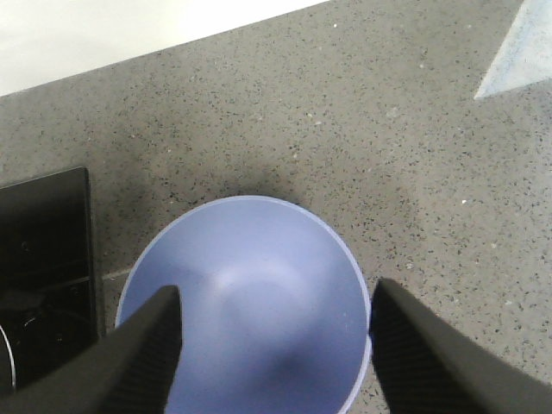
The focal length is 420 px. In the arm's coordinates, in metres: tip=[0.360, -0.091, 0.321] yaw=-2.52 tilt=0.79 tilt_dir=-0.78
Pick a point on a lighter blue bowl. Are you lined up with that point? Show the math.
Lighter blue bowl: at (269, 280)
Where the gripper would land, going straight down: (328, 352)
Offset right in the picture: about -0.041 m
Offset up in the picture: about 0.054 m
Picture right, in the arm's axes = (cos(yaw), sin(yaw)) = (cos(-2.52), sin(-2.52)) = (-0.813, -0.582)
Picture up, in the arm's axes = (-sin(yaw), cos(yaw)) = (0.582, -0.813)
Move = offset right * picture right + offset up * picture up = -0.041 * (-0.813, -0.582) + 0.054 * (0.582, -0.813) = (0.065, -0.020) m
Goal = tip + move = (0.360, -0.091) + (0.065, -0.020) = (0.425, -0.111) m
Length of the move = sqrt(0.065^2 + (-0.020)^2) = 0.068 m
Lined up (within 0.02 m)? 0.068 >= 0.02, so no
